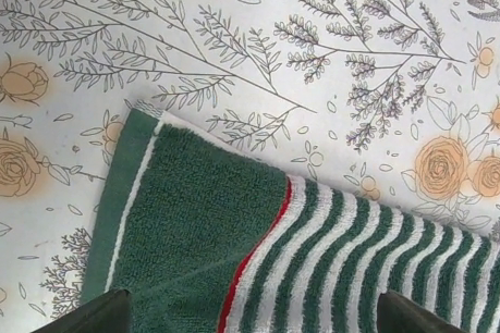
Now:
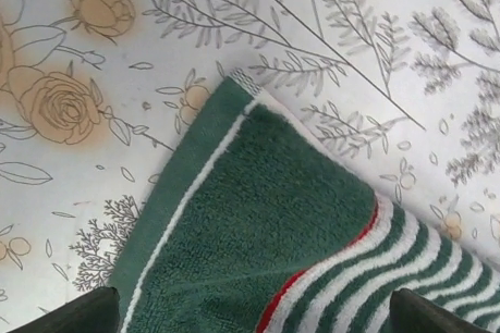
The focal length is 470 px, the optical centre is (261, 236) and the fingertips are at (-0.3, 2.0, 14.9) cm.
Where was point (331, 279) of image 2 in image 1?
[275, 259]
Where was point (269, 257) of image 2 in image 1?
[209, 248]
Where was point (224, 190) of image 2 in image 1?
[154, 200]
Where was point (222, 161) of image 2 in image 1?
[146, 177]
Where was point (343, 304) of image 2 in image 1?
[293, 280]
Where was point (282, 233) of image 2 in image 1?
[213, 224]
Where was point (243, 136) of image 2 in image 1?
[158, 152]
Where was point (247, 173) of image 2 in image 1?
[169, 181]
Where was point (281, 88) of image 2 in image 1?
[184, 108]
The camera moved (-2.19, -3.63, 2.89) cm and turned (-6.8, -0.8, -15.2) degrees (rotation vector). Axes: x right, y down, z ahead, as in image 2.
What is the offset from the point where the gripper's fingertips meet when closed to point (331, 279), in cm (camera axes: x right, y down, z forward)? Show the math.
Match in image 1: (275, 259)
Lens distortion: small
With the camera's turn undone = (275, 259) rotated by (6.8, 0.8, 15.2) degrees = (282, 208)
Parallax in y = 208 − 279 = -71 px
Pixels from centre = 208 − 236 = -28 px
Depth = (focal length × move down − pixels from centre × move ahead) ÷ parallax = (470 × (-3.63) − (-28) × 2.89) ÷ (-71) = (-1706.1 − (-80.92)) ÷ (-71) = -1625.18 ÷ (-71) = 22.9 cm
Right of the camera = (x − centre x) × depth ÷ focal length = (331 − 261) × 22.9 ÷ 470 = 3.4 cm
Down from the camera = (y − centre y) × depth ÷ focal length = (279 − 236) × 22.9 ÷ 470 = 2.1 cm
From the fingertips = (right, down, depth) − fingertips = (3.4, 2.1, 22.9) − (-0.3, 2.0, 14.9) = (3.7, 0.1, 8.0) cm
Between the fingers? no
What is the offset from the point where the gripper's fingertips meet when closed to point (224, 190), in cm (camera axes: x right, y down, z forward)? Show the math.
Match in image 1: (154, 200)
Lens distortion: small
With the camera's turn undone = (154, 200) rotated by (6.8, 0.8, 15.2) degrees = (180, 117)
Parallax in y = 117 − 190 = -73 px
Pixels from centre = 117 − 236 = -119 px
Depth = (focal length × move down − pixels from centre × move ahead) ÷ parallax = (470 × (-3.63) − (-119) × 2.89) ÷ (-73) = (-1706.1 − (-343.91)) ÷ (-73) = -1362.19 ÷ (-73) = 18.7 cm
Right of the camera = (x − centre x) × depth ÷ focal length = (224 − 261) × 18.7 ÷ 470 = -1.5 cm
Down from the camera = (y − centre y) × depth ÷ focal length = (190 − 236) × 18.7 ÷ 470 = -1.8 cm
From the fingertips = (right, down, depth) − fingertips = (-1.5, -1.8, 18.7) − (-0.3, 2.0, 14.9) = (-1.2, -3.8, 3.8) cm
Between the fingers? no
